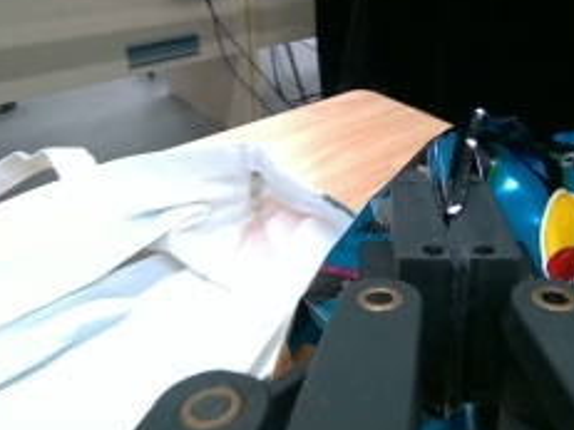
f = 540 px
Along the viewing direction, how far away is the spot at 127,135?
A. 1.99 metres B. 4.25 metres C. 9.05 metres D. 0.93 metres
A. 1.99 metres
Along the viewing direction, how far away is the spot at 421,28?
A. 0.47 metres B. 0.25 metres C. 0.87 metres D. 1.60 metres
D. 1.60 metres
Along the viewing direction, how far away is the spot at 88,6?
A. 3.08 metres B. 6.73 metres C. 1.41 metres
C. 1.41 metres
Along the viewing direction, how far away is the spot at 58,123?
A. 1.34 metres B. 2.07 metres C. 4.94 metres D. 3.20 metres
B. 2.07 metres
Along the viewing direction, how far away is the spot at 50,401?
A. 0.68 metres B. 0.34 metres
B. 0.34 metres
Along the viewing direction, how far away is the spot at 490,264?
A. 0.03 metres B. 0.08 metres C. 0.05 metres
B. 0.08 metres
